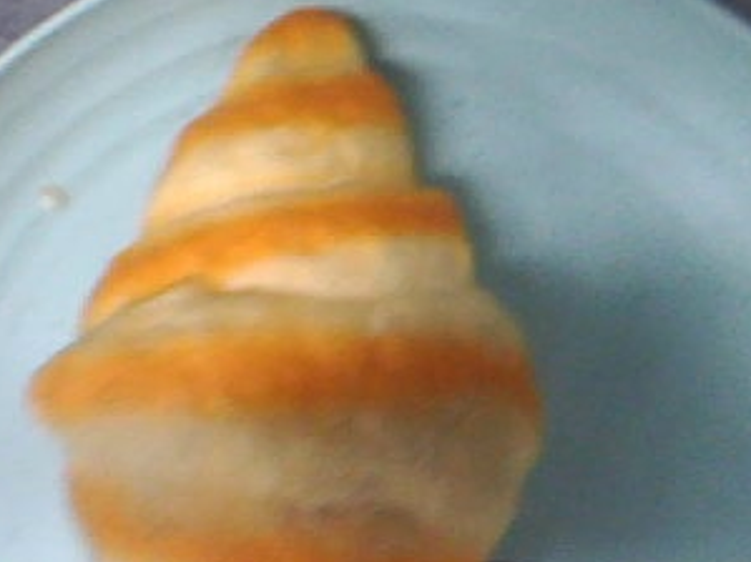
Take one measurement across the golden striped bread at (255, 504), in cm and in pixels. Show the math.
Actual size ≈ 7.7 cm
Opposite edges: (102, 560), (539, 402)
Apparent size = sqrt((539 - 102)^2 + (560 - 402)^2) = 465 px
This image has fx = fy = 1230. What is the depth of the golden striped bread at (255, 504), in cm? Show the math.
Distance = focal length * actual size / apparent size = 1230 * 7.7 / 465 = 20.4 cm
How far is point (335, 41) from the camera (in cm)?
21.9
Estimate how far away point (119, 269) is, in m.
0.213
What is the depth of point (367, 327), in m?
0.191
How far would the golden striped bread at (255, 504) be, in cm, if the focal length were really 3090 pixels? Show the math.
Distance = focal length * actual size / apparent size = 3090 * 7.7 / 465 = 51.2 cm
